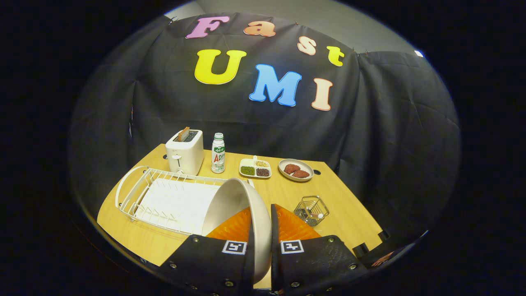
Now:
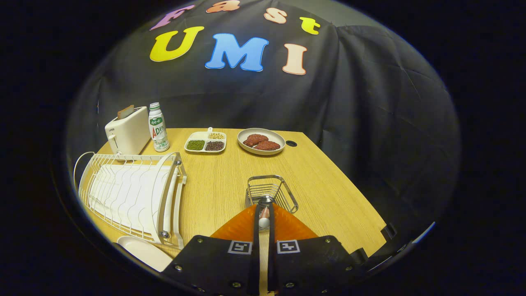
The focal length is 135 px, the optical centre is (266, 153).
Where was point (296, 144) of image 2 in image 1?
[320, 173]
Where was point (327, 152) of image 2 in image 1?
[343, 179]
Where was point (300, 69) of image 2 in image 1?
[326, 105]
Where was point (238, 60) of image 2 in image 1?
[276, 94]
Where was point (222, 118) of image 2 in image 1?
[259, 146]
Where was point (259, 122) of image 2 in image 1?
[289, 151]
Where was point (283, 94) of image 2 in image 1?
[311, 127]
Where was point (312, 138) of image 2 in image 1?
[331, 167]
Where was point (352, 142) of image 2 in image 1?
[364, 169]
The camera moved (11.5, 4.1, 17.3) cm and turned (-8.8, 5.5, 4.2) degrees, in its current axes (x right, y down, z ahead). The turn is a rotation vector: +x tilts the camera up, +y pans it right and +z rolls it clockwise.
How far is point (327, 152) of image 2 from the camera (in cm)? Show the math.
In image 1: (343, 179)
Lens distortion: too large to triangulate
Estimated depth ≈ 95.8 cm
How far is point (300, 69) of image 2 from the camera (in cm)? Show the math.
In image 1: (326, 105)
Lens distortion: too large to triangulate
Estimated depth ≈ 71.6 cm
